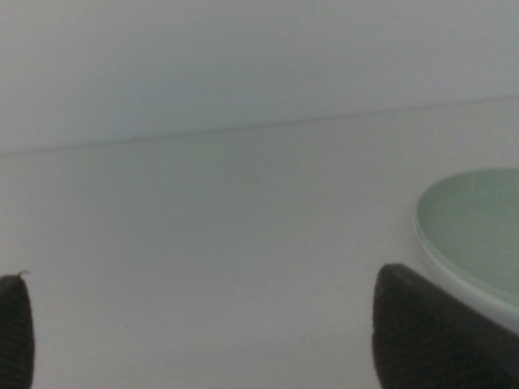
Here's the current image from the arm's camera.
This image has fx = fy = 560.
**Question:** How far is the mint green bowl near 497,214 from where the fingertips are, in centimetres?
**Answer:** 40.9 cm.

